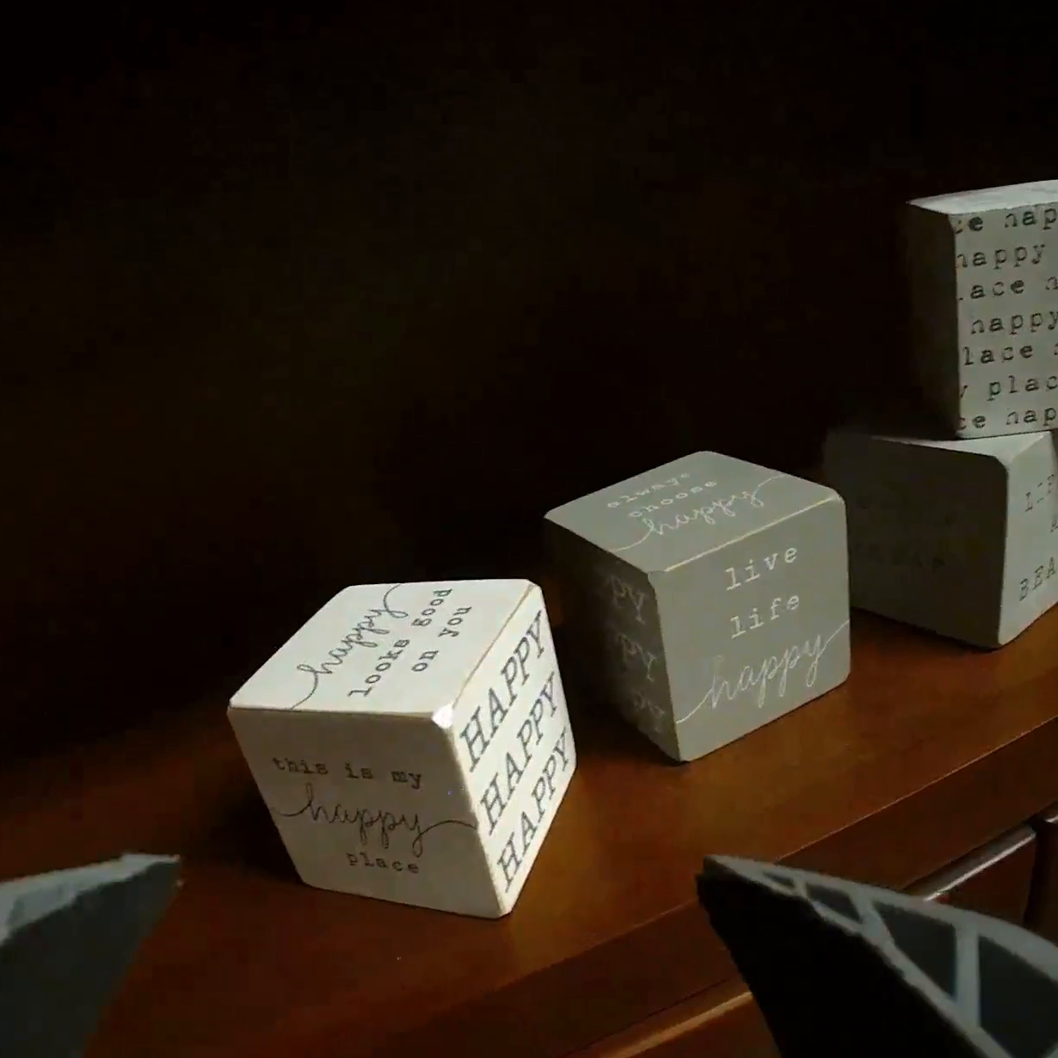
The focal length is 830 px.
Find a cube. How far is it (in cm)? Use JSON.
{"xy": [407, 728], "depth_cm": 22.3}
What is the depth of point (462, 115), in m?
0.402
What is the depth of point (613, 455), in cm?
49.5
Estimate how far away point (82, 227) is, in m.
0.379
